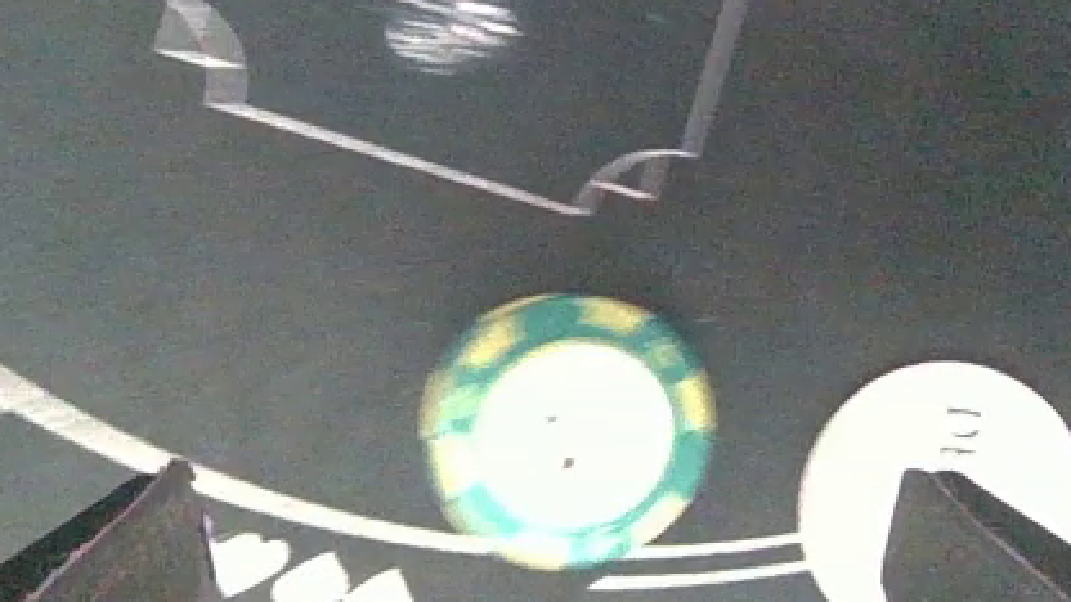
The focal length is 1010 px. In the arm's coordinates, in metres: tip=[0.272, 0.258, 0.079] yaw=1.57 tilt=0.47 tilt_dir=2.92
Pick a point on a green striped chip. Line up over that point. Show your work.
Green striped chip: pixel (567, 428)
Going straight down, the gripper lands at: (505, 406)
Gap right in the picture ≈ 0.010 m
Gap up in the picture ≈ -0.004 m
Picture right, in the arm's axes = (cos(yaw), sin(yaw)) = (cos(1.57), sin(1.57)) = (0.001, 1.000)
Picture up, in the arm's axes = (-sin(yaw), cos(yaw)) = (-1.000, 0.001)
Move = gap right × picture right + gap up × picture up = 0.010 × (0.001, 1.000) + (-0.004) × (-1.000, 0.001) = (0.004, 0.010) m
New position = tip + move = (0.272, 0.258) + (0.004, 0.010) = (0.276, 0.268) m
Distance to move = √(0.004² + 0.010²) = 0.011 m
Lined up before moving (within 0.02 m)? 0.011 < 0.02, so yes
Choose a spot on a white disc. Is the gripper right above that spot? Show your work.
White disc: pixel (971, 436)
Going straight down, the gripper lands at: (505, 406)
Gap right in the picture ≈ 0.077 m
Gap up in the picture ≈ -0.010 m
Picture right, in the arm's axes = (cos(yaw), sin(yaw)) = (cos(1.57), sin(1.57)) = (0.001, 1.000)
Picture up, in the arm's axes = (-sin(yaw), cos(yaw)) = (-1.000, 0.001)
Move = gap right × picture right + gap up × picture up = 0.077 × (0.001, 1.000) + (-0.010) × (-1.000, 0.001) = (0.010, 0.077) m
New position = tip + move = (0.272, 0.258) + (0.010, 0.077) = (0.282, 0.335) m
Distance to move = √(0.010² + 0.077²) = 0.078 m
Lined up (within 0.02 m)? 0.078 ≥ 0.02, so no
